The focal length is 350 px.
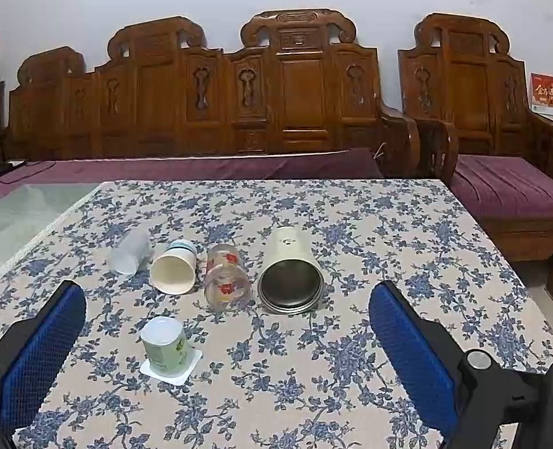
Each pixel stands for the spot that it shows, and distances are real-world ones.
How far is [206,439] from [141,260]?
349mm

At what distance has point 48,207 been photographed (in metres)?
0.825

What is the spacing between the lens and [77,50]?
1.525 metres

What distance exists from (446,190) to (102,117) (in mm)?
1614

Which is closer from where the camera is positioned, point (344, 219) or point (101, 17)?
point (344, 219)

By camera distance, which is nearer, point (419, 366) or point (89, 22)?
point (419, 366)

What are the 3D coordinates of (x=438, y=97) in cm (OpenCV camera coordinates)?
(76.1, -55.5, 141.7)

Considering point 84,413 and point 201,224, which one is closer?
point 84,413

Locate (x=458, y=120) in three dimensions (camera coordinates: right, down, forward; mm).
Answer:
(861, -452, 1429)

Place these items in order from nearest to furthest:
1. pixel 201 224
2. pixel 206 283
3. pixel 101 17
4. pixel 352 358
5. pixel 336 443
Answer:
pixel 336 443
pixel 352 358
pixel 206 283
pixel 201 224
pixel 101 17

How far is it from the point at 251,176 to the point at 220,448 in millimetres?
1077

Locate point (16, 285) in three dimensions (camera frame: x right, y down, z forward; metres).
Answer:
(-0.469, 0.128, 0.511)

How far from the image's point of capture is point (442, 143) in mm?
980

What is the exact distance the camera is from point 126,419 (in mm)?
322

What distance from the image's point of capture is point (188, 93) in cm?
152.8

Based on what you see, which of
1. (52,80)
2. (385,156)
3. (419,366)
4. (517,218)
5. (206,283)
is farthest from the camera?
(52,80)

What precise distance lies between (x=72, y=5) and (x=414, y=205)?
194.4 cm

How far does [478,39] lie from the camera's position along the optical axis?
130.1cm

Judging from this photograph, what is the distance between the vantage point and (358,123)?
4.877 ft

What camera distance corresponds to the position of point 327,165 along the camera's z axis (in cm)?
136.4

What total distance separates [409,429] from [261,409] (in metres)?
0.163

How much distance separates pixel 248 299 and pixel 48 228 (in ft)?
1.776

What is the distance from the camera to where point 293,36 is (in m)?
1.406
